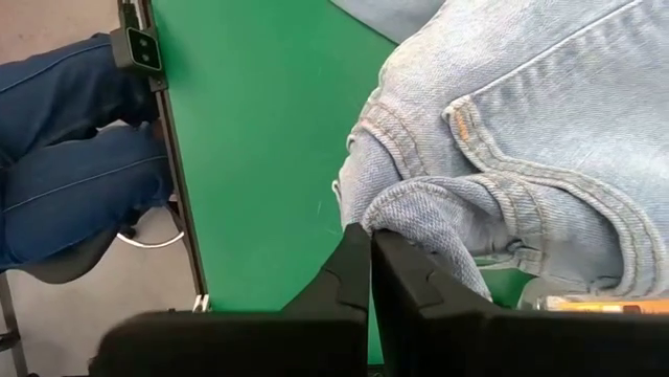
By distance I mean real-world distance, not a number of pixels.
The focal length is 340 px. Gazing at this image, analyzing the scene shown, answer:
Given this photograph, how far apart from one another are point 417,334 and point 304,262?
1.195 feet

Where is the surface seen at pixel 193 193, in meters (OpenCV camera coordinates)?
(-0.186, 0.005, 0.446)

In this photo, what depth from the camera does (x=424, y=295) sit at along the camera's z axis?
2.48 inches

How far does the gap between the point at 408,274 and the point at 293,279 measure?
37.1 cm

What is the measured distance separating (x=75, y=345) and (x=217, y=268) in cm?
171.6

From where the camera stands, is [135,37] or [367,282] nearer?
[367,282]

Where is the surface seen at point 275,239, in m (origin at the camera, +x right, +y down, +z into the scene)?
(-0.074, 0.062, 0.425)

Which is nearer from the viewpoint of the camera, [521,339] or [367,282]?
[521,339]

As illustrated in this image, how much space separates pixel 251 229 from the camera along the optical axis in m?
0.43

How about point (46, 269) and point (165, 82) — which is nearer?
point (165, 82)

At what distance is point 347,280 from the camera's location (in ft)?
0.22

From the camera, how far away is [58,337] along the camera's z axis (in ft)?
5.34

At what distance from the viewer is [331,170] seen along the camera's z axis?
0.40 m

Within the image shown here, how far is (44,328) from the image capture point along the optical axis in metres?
1.64

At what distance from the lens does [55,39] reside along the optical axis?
1.44m

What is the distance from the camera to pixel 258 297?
438mm
